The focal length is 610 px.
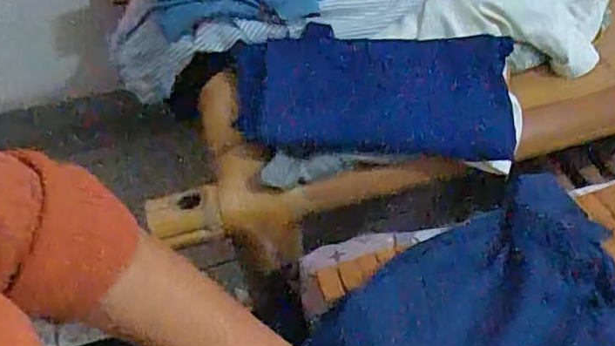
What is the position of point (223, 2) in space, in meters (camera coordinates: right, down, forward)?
(-0.096, -0.204, 0.752)

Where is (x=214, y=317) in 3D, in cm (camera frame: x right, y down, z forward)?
(-5.9, 9.5, 41.3)

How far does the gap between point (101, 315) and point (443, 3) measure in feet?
1.947

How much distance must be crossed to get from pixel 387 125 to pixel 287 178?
239 mm

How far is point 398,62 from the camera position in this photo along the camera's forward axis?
0.800 metres

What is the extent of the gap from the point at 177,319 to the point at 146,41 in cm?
50.2

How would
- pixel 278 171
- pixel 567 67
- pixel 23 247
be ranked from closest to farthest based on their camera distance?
pixel 23 247 → pixel 278 171 → pixel 567 67

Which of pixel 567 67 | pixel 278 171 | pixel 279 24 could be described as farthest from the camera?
pixel 567 67

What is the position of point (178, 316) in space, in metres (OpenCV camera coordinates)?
(-0.080, 0.091, 0.403)

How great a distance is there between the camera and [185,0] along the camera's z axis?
77.0 cm

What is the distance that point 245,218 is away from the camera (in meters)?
0.700

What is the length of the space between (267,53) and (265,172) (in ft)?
0.601

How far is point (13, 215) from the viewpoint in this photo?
0.341 metres

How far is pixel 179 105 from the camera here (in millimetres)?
848

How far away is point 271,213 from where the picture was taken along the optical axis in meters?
0.700

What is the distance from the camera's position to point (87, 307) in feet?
1.247

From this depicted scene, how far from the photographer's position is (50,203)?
14.66 inches

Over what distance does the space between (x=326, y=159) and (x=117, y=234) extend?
33.2cm

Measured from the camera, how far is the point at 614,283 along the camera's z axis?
0.545 m

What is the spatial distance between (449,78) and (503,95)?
0.082 metres

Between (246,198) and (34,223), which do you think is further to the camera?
(246,198)

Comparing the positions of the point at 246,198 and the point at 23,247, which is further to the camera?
the point at 246,198

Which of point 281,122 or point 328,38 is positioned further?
point 281,122
